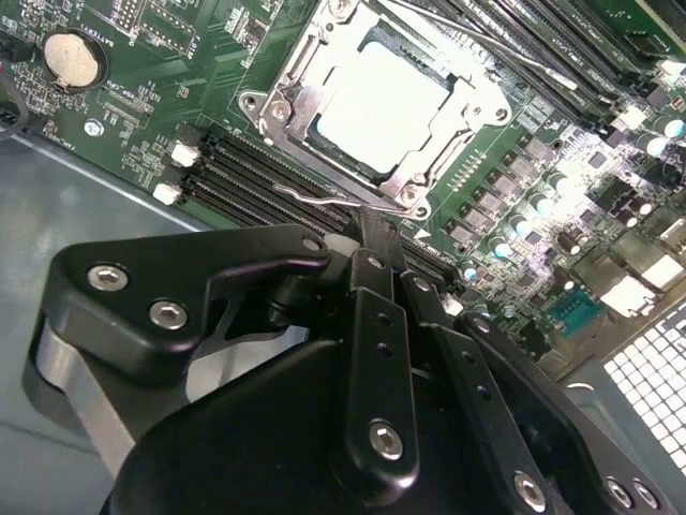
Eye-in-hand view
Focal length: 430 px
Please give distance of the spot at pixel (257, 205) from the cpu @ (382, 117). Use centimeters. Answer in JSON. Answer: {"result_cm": 7.2}
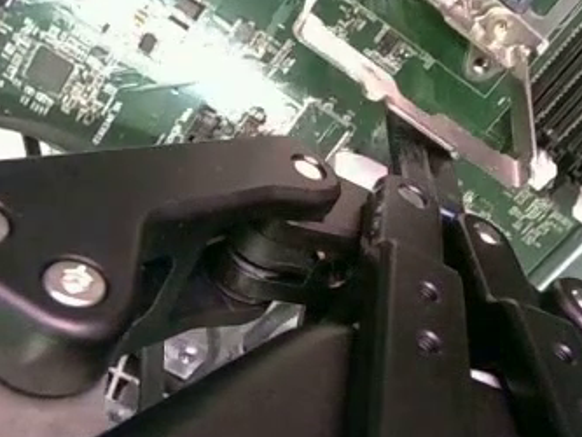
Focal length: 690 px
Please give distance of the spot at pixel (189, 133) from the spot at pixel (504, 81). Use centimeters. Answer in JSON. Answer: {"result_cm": 9.7}
